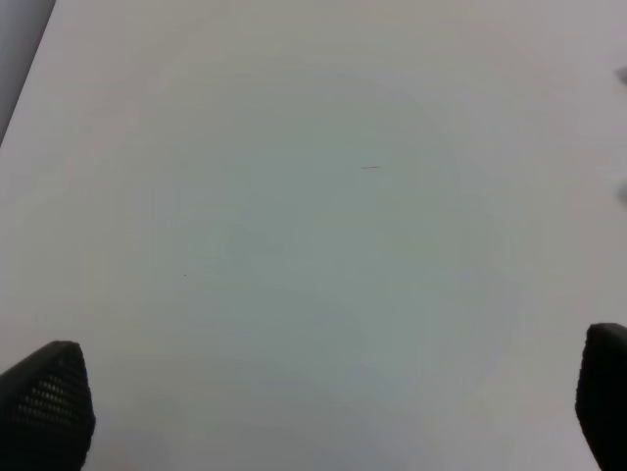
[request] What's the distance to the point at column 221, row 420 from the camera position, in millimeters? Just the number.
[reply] 356
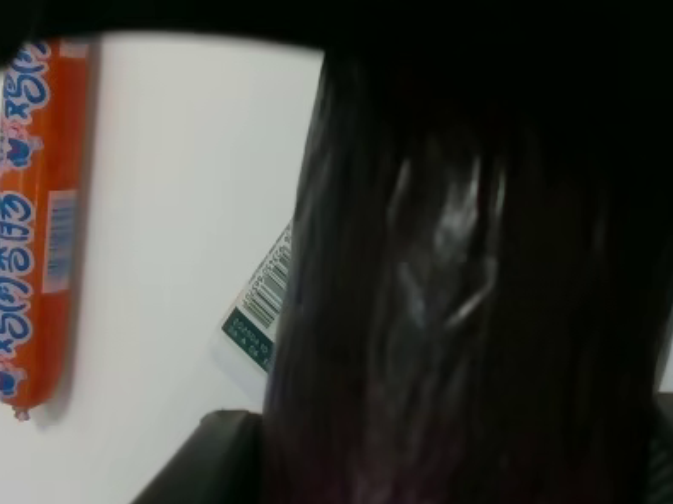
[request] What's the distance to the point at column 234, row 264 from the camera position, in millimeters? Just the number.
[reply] 383
